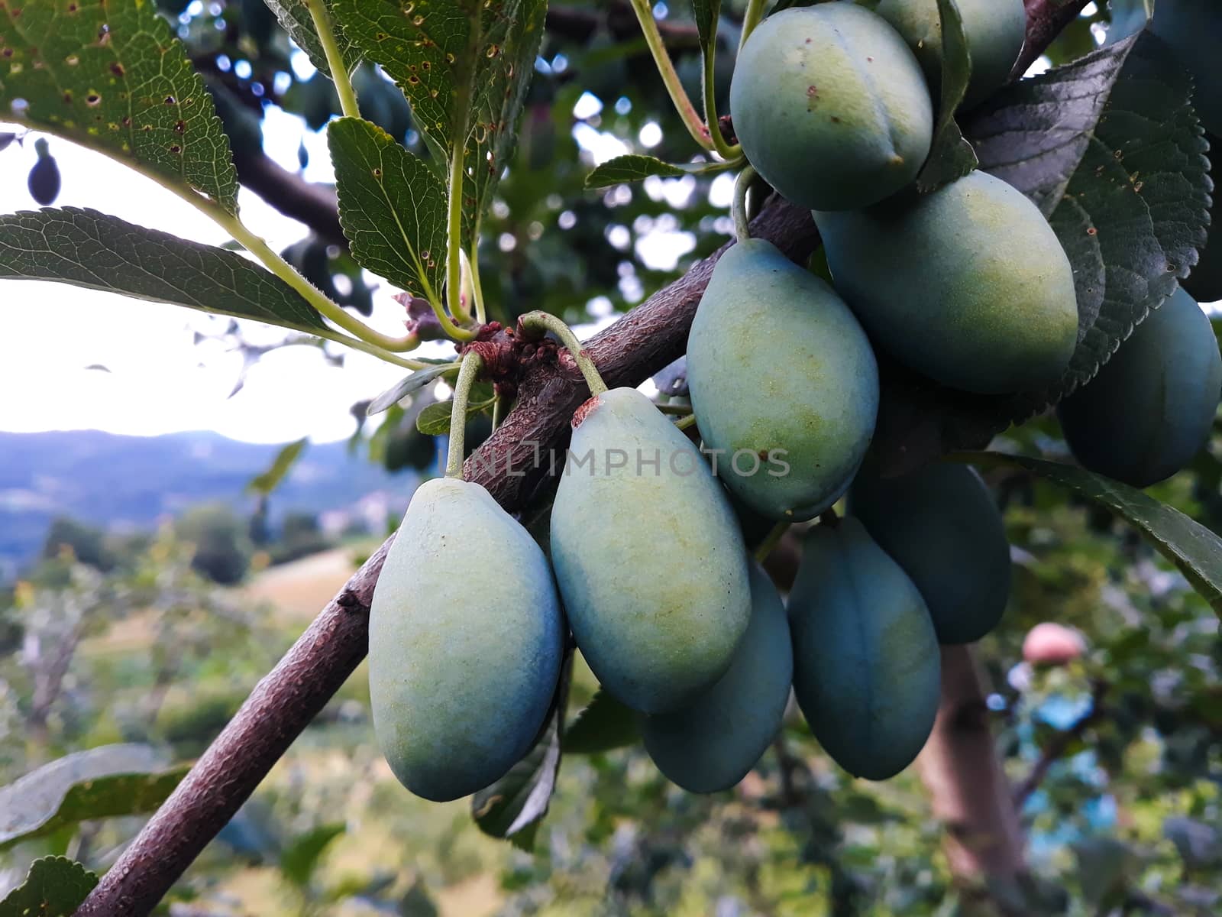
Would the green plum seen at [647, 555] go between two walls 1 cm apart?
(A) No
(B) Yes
A
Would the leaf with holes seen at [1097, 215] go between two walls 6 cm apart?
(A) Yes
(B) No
A
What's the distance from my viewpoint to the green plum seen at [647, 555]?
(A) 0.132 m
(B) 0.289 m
A
